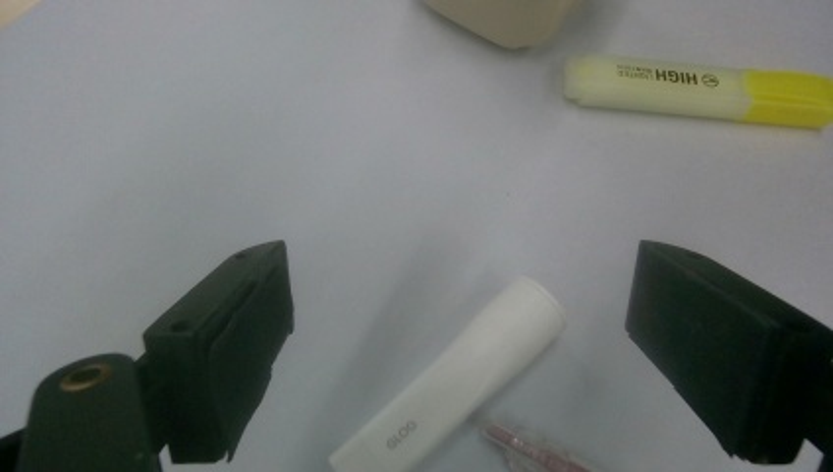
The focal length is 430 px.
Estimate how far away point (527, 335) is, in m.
0.158
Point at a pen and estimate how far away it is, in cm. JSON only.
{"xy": [531, 447], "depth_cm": 14.9}
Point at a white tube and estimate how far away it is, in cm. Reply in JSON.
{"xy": [462, 378], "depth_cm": 15.4}
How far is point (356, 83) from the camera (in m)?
0.205
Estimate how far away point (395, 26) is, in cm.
21.9
